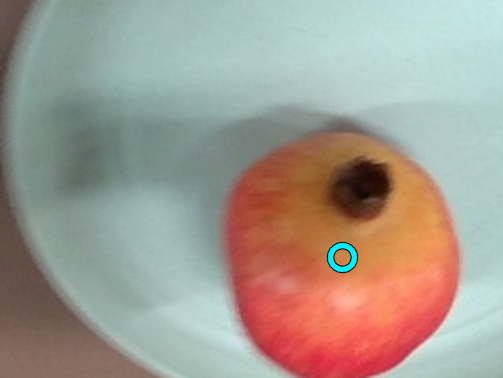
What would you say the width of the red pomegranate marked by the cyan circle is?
Probably around 2.8 inches.
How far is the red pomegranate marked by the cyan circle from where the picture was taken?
Maybe 9.0 inches.
